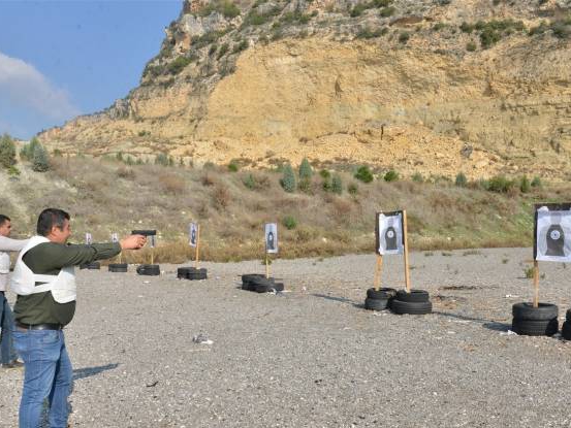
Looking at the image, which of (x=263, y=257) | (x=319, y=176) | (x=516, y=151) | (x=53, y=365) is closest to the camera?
(x=53, y=365)

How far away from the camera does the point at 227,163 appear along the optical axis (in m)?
46.7

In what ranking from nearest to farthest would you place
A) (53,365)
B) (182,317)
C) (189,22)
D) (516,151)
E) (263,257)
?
(53,365)
(182,317)
(263,257)
(516,151)
(189,22)

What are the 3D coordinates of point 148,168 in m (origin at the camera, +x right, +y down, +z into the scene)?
(-9.42, -3.11, 33.65)

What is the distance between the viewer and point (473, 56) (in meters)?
48.8

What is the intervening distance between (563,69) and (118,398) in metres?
50.9

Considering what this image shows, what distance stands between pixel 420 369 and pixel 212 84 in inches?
1928

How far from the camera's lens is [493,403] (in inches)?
183

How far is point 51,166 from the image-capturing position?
1176 inches

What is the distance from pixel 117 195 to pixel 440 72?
3495 centimetres

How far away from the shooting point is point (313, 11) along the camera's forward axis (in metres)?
56.0

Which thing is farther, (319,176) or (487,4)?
(487,4)

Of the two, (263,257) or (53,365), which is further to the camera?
(263,257)

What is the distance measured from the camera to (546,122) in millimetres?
46098

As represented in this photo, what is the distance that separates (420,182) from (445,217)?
6.72 meters

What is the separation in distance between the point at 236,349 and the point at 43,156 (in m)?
27.5

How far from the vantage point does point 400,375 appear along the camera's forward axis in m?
5.47

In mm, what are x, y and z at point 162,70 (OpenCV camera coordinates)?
(-14434, -16838, 57742)

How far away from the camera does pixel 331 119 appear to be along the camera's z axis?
50.7 m

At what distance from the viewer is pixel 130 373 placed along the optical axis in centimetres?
559

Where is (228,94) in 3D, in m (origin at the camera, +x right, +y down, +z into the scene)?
(-5.79, -12.14, 50.31)

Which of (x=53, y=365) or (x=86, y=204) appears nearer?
(x=53, y=365)

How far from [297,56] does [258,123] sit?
319 inches
